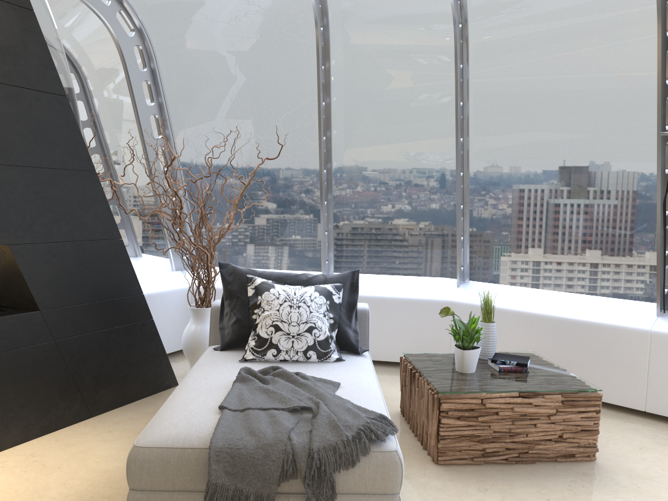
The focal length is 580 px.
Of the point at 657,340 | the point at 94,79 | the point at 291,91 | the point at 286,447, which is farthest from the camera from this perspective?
the point at 291,91

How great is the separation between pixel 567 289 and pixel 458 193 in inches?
47.7

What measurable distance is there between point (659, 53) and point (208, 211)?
155 inches

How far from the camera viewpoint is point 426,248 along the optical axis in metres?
5.43

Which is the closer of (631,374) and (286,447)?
(286,447)

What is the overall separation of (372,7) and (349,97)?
2.48 feet

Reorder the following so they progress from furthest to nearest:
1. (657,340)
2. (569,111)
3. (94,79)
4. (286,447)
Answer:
(94,79)
(569,111)
(657,340)
(286,447)

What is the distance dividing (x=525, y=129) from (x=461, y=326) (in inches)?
76.5

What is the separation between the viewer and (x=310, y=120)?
5.17m

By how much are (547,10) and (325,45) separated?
1.76 meters

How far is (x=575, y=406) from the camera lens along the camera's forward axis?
10.7ft

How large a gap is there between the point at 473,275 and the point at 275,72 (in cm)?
257

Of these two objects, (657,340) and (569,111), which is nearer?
(657,340)

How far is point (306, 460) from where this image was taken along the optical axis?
2345 millimetres

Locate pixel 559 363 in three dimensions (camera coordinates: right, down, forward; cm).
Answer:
(171, 86, 440)

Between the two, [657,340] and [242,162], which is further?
[242,162]

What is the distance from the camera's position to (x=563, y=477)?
123 inches

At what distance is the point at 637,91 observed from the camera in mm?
4030

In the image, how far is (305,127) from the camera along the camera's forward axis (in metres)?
5.19

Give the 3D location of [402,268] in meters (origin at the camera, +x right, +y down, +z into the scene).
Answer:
(0.65, 0.17, 5.54)

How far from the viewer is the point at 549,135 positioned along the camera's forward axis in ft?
14.8

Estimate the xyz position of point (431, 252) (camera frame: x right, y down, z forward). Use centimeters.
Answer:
(92, 2, 544)

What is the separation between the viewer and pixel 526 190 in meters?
4.79
